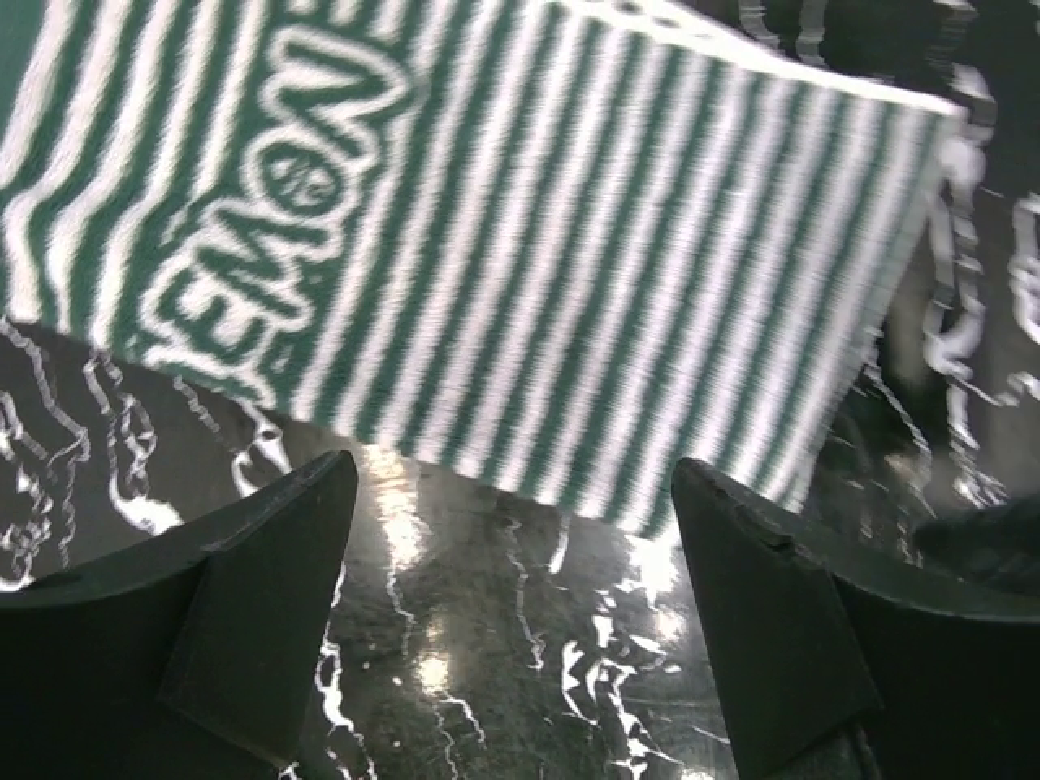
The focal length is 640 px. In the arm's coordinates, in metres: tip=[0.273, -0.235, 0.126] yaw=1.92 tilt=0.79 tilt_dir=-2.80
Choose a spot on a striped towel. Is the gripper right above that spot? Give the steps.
Striped towel: at (546, 247)
Going straight down, the gripper lands at: (515, 423)
Error right in the image ≈ 0.012 m
Error up in the image ≈ 0.070 m
Image right, in the arm's axes = (cos(yaw), sin(yaw)) = (cos(1.92), sin(1.92)) = (-0.342, 0.940)
Image up, in the arm's axes = (-sin(yaw), cos(yaw)) = (-0.940, -0.342)
Move = error right · image right + error up · image up = 0.012 · (-0.342, 0.940) + 0.070 · (-0.940, -0.342) = (-0.070, -0.013) m
New position = tip + move = (0.273, -0.235) + (-0.070, -0.013) = (0.203, -0.248) m
Length of the move = √((-0.070)² + (-0.013)²) = 0.071 m
Lined up (within 0.02 m)? 0.071 ≥ 0.02, so no
